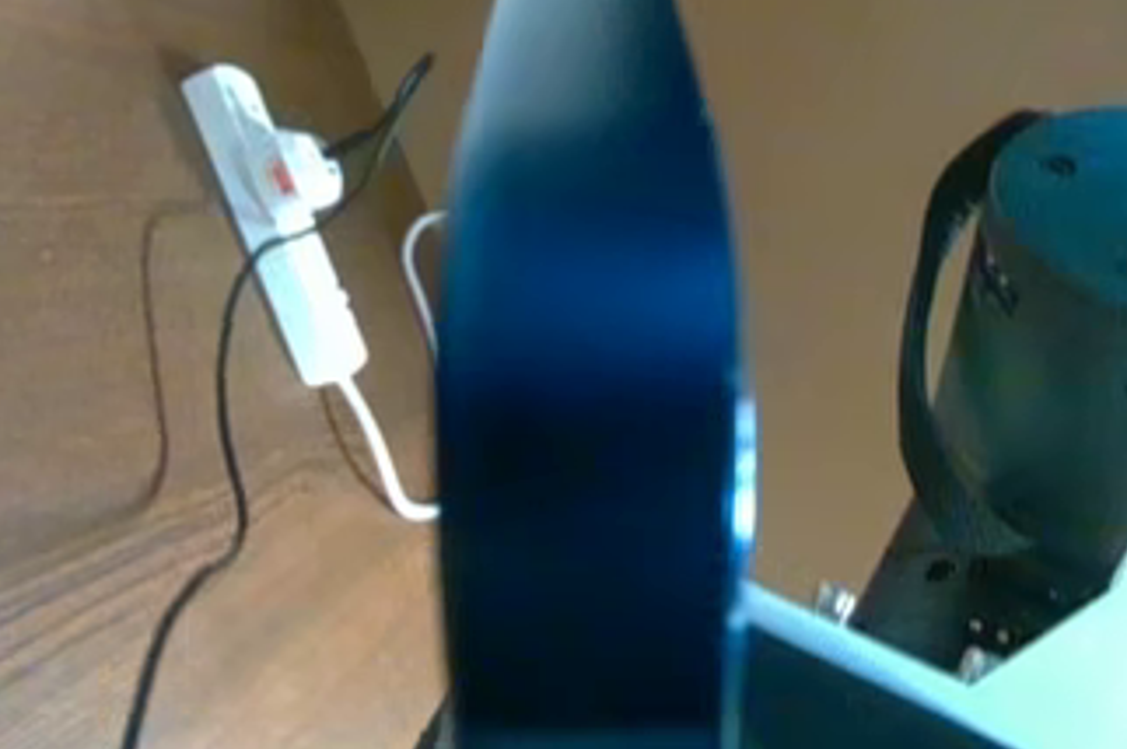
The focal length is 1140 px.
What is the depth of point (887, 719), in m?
0.12
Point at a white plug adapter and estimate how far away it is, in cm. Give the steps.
Location: (281, 176)
Opposite edges: (236, 68), (355, 371)
Apparent span = √((355 - 236)² + (371 - 68)²) = 326 px
Physical span ≈ 20.2 cm
Distance = focal length × physical span / apparent span = 1140 × 20.2 / 326 = 70.6 cm
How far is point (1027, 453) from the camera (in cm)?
19.1
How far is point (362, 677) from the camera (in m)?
0.62
